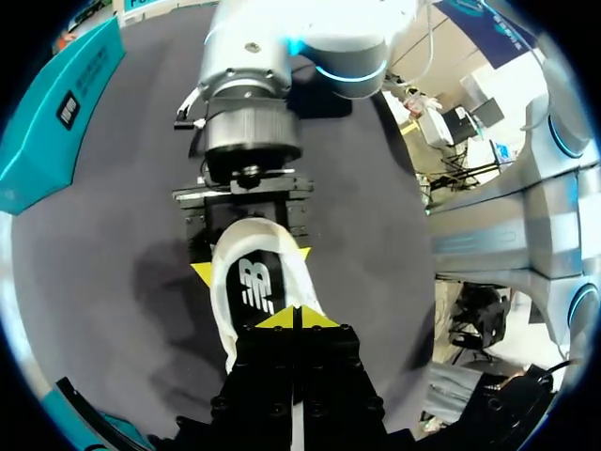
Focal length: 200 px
**Question:** Distance to the point at (186, 256) exceeds distance to the point at (227, 249) by how much?
A: 12.9 centimeters
B: 8.2 centimeters
**Answer:** B

**Question:** Which of the point at (212, 274) and the insole @ (255, 287) is the camera farther from?
A: the insole @ (255, 287)
B: the point at (212, 274)
**Answer:** A

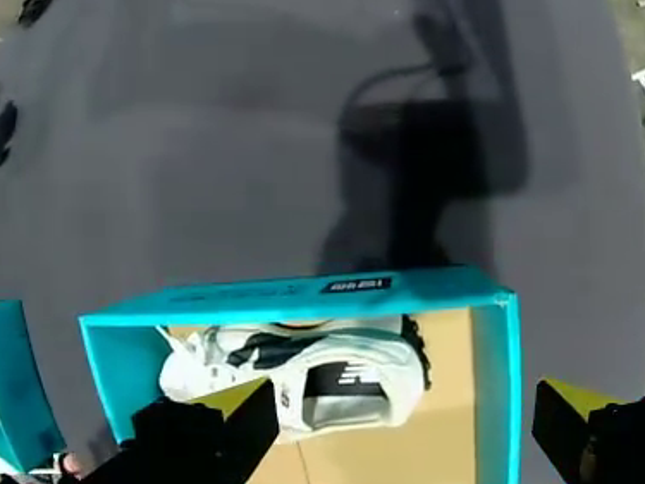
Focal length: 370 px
**Question:** Which of the point at (489, 350) and the point at (583, 202) is the camera farther from?
A: the point at (583, 202)
B: the point at (489, 350)
**Answer:** A

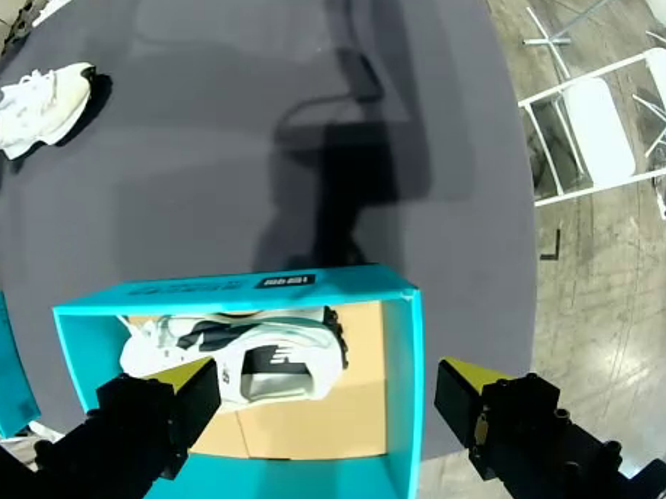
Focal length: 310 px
**Question:** Which of the point at (424, 419) and the point at (292, 390) is the camera farther from?
A: the point at (424, 419)
B: the point at (292, 390)
**Answer:** A

